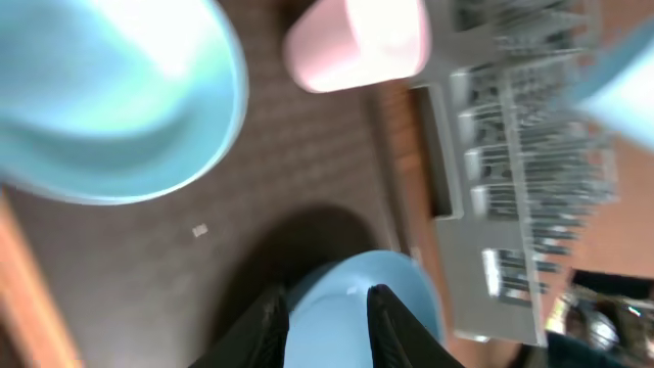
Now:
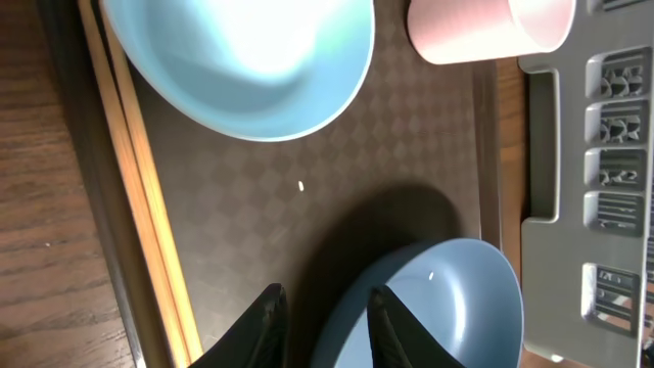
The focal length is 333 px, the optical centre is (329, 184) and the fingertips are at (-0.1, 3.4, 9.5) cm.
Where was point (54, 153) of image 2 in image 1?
out of view
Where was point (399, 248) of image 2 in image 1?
[312, 270]
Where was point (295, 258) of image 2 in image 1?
[206, 301]
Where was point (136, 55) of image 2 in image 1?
out of view
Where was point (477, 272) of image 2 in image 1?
[389, 278]
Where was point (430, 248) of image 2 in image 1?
[338, 265]
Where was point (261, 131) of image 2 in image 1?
[146, 187]
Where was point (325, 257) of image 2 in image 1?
[238, 294]
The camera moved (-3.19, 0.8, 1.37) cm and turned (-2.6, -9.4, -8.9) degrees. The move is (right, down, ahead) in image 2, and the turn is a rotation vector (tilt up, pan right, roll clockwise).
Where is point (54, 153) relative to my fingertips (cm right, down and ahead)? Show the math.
Match in image 1: out of view, so can't triangulate
Depth ≈ 14.8 cm
Right of the camera ≈ -12.4 cm
Down from the camera ≈ -1.4 cm
Offset = (right, down, depth) - fingertips = (-12.4, -1.4, 14.8) - (-0.1, 3.4, 9.5) = (-12.3, -4.8, 5.3) cm
Between the fingers? no
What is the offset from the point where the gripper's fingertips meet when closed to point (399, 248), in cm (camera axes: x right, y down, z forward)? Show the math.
Match in image 1: (312, 270)
Lens distortion: small
With the camera's turn undone = (312, 270) rotated by (2.6, 9.4, 8.9) degrees = (355, 255)
Shift in x = 355 - 399 = -44 px
Pixels from centre = 355 - 329 = 26 px
Depth = (focal length × move right - pixels from centre × move ahead) / shift = (333 × (-3.19) - 26 × 1.37) / (-44) = (-1062.27 - 35.62) / (-44) = -1097.89 / (-44) = 25.0 cm
Right of the camera = (x - centre x) × depth / focal length = (399 - 329) × 25.0 / 333 = 5.3 cm
Down from the camera = (y - centre y) × depth / focal length = (248 - 184) × 25.0 / 333 = 4.8 cm
Offset = (right, down, depth) - fingertips = (5.3, 4.8, 25.0) - (-0.1, 3.4, 9.5) = (5.4, 1.4, 15.5) cm
Between the fingers? no
